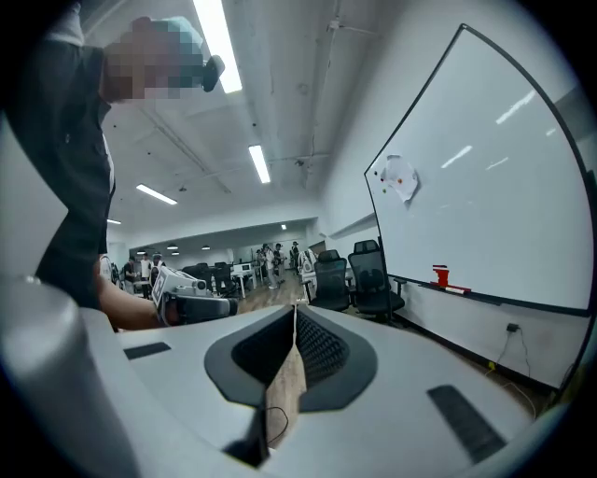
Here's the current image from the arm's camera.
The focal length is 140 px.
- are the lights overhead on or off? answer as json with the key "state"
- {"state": "on"}
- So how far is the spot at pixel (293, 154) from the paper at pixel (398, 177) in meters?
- 2.66 meters
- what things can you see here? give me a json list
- ["whiteboard", "paper", "office chairs", "ceiling lights", "person", "red object", "cables"]
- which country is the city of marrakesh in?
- marrakesh is in morocco.
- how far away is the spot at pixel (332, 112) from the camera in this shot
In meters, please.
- 1.71 meters
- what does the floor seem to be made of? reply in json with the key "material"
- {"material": "wood"}
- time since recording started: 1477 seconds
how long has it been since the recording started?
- it has been 1477 seconds since the recording started.
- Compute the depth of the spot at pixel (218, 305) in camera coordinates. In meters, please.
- 0.18 meters
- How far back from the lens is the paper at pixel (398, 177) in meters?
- 0.75 meters
